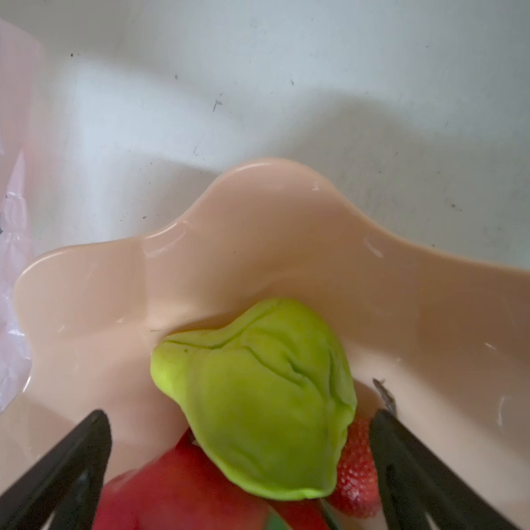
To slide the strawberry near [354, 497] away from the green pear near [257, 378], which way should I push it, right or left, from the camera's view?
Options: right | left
right

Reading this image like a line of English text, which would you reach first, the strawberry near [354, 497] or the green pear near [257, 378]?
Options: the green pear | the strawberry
the green pear

